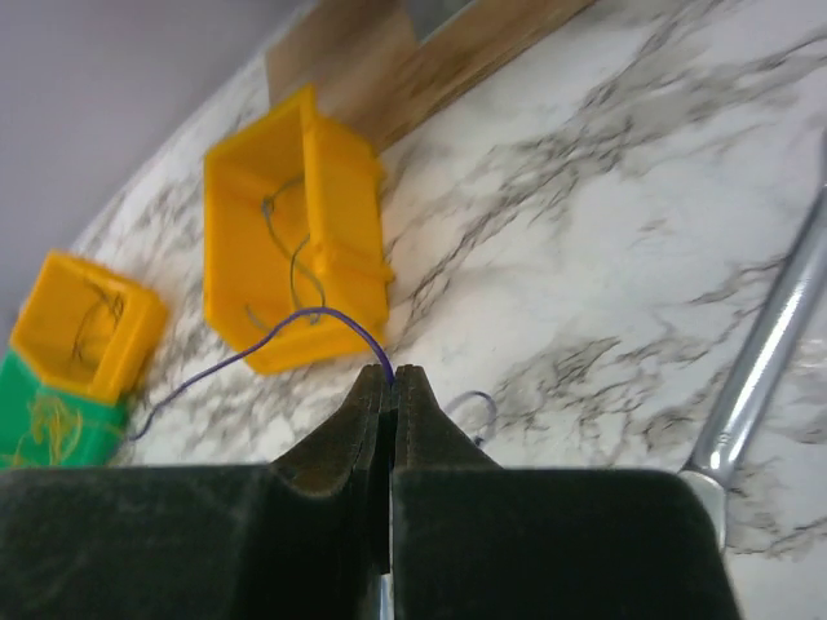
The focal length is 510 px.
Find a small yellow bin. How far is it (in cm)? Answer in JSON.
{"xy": [91, 326], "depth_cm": 62.1}
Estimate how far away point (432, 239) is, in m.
0.37
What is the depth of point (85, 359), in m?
0.59
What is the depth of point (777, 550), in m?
0.22
